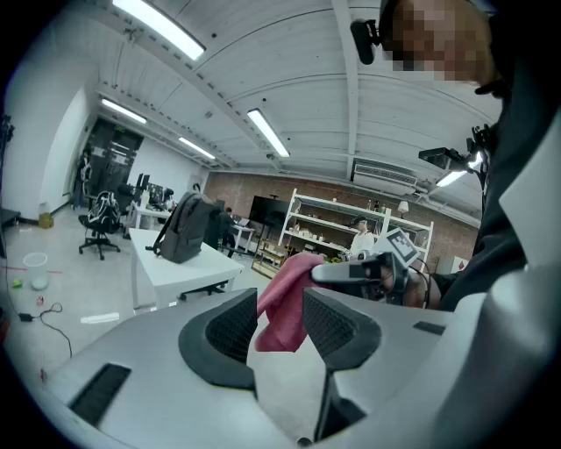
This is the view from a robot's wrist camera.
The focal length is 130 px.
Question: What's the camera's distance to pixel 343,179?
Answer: 315.3 centimetres

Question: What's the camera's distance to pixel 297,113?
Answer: 177.4 centimetres

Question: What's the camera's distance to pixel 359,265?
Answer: 16.9 centimetres

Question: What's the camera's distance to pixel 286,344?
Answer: 13.9 centimetres

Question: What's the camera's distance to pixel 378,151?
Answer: 193.4 centimetres

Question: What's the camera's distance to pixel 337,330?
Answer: 6.6 centimetres

